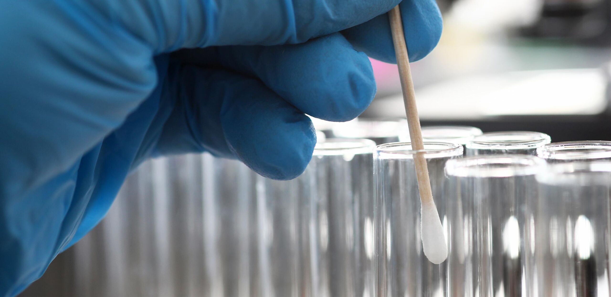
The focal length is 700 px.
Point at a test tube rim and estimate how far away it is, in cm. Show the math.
Location: (490, 159)
Endpoints: (445, 169), (545, 164)
Size in pixels = √((545 - 445)² + (169 - 164)²) = 100 px
True size ≈ 1.7 cm
Distance = focal length · true size / size in pixels = 700 · 1.7 / 100 = 11.9 cm
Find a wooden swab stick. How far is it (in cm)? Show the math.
Location: (415, 136)
Endpoints: (393, 9), (437, 262)
Size in pixels = √((437 - 393)² + (262 - 9)²) = 257 px
True size ≈ 4.4 cm
Distance = focal length · true size / size in pixels = 700 · 4.4 / 257 = 12.0 cm
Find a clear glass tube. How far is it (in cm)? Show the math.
Location: (507, 143)
Endpoints: (466, 146), (550, 140)
Size in pixels = √((550 - 466)² + (146 - 140)²) = 84 px
True size ≈ 1.7 cm
Distance = focal length · true size / size in pixels = 700 · 1.7 / 84 = 14.2 cm
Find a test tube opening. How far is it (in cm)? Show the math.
Location: (410, 152)
Endpoints: (375, 151), (462, 149)
Size in pixels = √((462 - 375)² + (151 - 149)²) = 87 px
True size ≈ 1.6 cm
Distance = focal length · true size / size in pixels = 700 · 1.6 / 87 = 12.9 cm
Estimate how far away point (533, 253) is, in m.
0.114
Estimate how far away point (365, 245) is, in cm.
15.0
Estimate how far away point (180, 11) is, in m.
0.114
